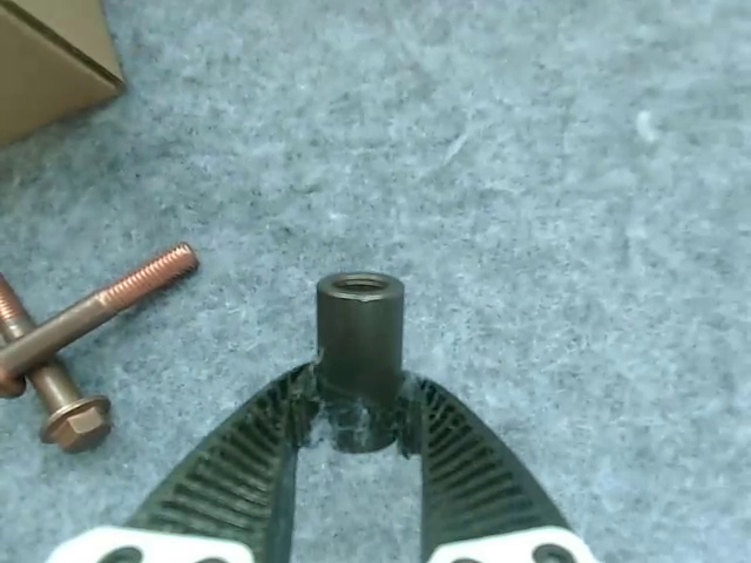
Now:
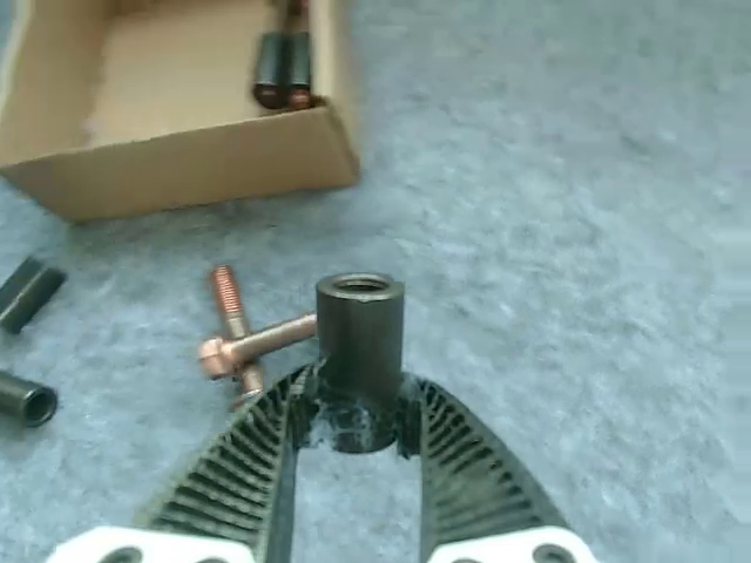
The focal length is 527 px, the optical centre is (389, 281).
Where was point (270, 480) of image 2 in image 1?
on the gripper
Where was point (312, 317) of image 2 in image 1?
[107, 293]
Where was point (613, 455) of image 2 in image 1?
[497, 357]
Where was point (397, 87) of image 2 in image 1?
out of view
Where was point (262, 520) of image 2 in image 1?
on the gripper
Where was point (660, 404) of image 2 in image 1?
[539, 283]
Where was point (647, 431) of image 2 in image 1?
[529, 319]
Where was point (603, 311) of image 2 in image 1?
[458, 187]
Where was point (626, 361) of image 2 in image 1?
[494, 243]
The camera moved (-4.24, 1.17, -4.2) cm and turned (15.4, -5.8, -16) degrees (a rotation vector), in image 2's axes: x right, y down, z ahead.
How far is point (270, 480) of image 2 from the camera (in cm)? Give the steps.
Match in image 1: it moves with the camera, so can't triangulate
Depth ≈ 9.0 cm
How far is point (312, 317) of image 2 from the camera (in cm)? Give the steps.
Match in image 1: (107, 293)
Lens distortion: small
Corrected for the turn = (107, 293) rotated by (-15.4, 5.8, 16) degrees = (154, 362)
Parallax in x = 154 - 312 = -158 px
Pixels from centre = 154 - 389 = -235 px
Depth = (focal length * move right - pixels from centre * move ahead) / parallax = (527 * (-4.24) - (-235) * (-4.2)) / (-158) = (-2234.48 - 987) / (-158) = -3221.48 / (-158) = 20.4 cm
